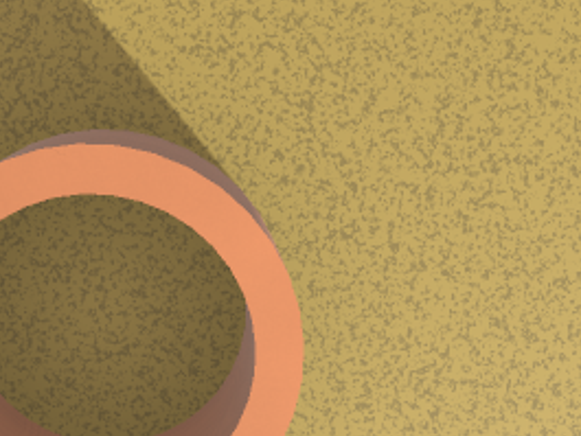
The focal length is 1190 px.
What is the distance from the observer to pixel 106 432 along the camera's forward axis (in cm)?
32.6

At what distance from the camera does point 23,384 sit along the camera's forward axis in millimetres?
322

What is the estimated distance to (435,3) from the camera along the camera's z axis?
1.041ft

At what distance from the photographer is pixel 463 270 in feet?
1.077

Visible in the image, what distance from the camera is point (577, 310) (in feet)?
1.091
